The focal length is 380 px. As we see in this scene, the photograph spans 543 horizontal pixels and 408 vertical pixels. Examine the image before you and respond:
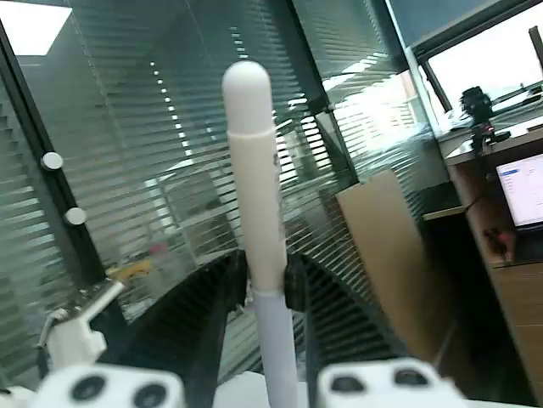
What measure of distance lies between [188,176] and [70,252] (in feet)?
1.077

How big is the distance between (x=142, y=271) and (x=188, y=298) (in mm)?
759

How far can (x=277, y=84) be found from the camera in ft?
4.350

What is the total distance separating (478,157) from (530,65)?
4.258 ft

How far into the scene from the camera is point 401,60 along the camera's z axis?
2.221 m

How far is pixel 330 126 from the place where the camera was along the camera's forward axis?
1.502 meters

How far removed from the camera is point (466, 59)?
222.6 centimetres

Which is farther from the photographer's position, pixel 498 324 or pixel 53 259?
pixel 498 324

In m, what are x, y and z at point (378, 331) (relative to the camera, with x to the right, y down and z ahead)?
(0.024, 0.031, 0.094)

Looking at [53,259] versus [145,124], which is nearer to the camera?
[53,259]

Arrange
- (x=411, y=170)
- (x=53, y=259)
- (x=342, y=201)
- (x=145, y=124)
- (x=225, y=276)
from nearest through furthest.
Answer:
(x=225, y=276) < (x=53, y=259) < (x=145, y=124) < (x=342, y=201) < (x=411, y=170)

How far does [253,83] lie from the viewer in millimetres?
104

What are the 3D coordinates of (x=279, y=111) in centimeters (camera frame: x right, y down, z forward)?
(-0.2, -31.5, 130.2)

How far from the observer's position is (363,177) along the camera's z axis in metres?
1.565

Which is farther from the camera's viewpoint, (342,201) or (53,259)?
(342,201)

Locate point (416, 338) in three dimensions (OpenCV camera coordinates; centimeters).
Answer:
(52.0, 51.2, 146.6)

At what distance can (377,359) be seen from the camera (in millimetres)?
85

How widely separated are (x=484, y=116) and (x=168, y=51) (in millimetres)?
920

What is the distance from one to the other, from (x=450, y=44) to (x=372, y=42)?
56.4 cm

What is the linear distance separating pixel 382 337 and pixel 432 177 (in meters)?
2.131

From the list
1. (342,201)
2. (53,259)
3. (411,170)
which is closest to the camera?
(53,259)

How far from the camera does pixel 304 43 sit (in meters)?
1.522

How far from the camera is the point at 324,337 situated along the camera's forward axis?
0.092m
